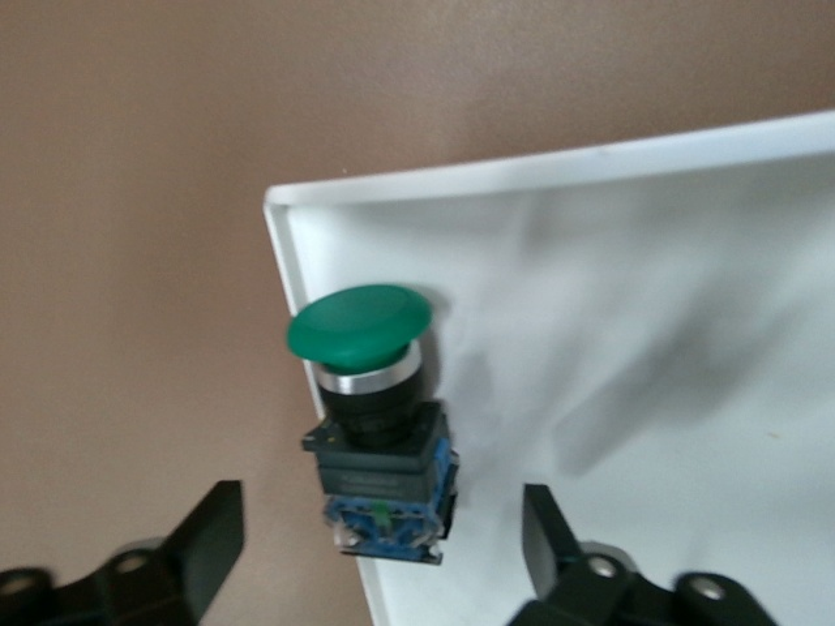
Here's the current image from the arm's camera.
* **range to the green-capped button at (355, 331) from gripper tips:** 5.7 centimetres
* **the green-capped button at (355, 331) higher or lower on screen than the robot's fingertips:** higher
